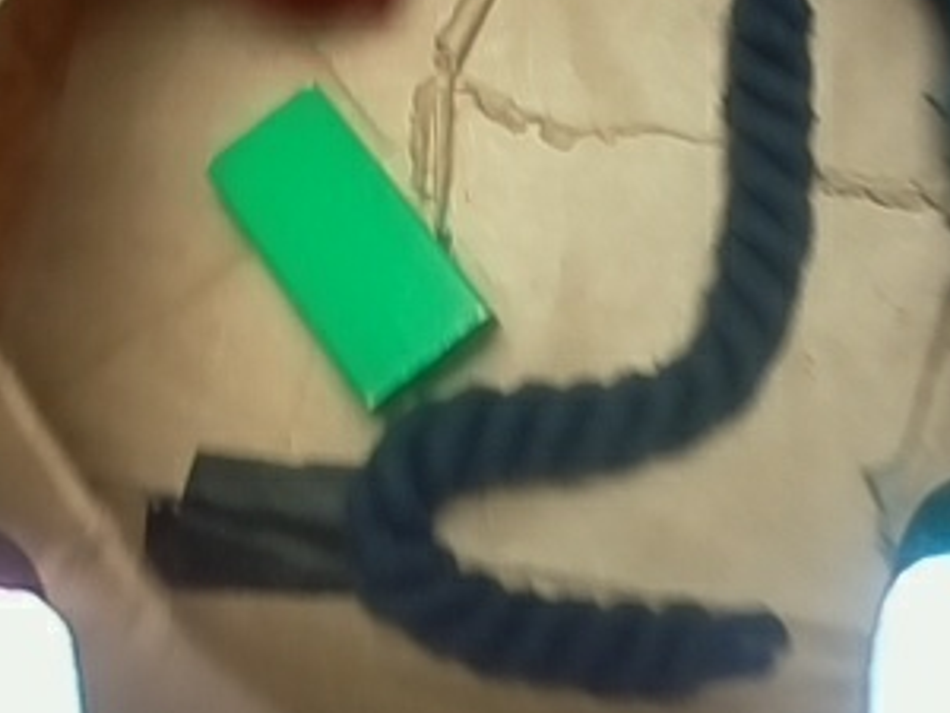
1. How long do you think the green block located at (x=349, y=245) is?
0.060 metres
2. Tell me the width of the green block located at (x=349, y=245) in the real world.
0.029 metres
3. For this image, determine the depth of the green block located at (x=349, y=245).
0.197 metres
